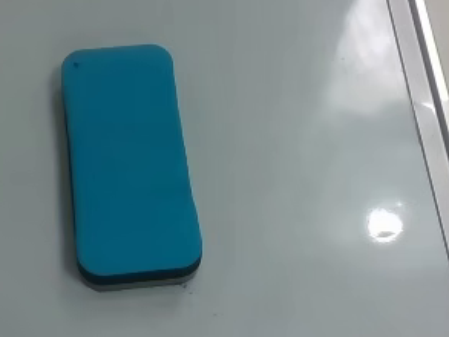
<question>open gripper how much for the eraser? Report lengths in cm.</question>
<answer>The width across the eraser works out to 5.5 cm.</answer>
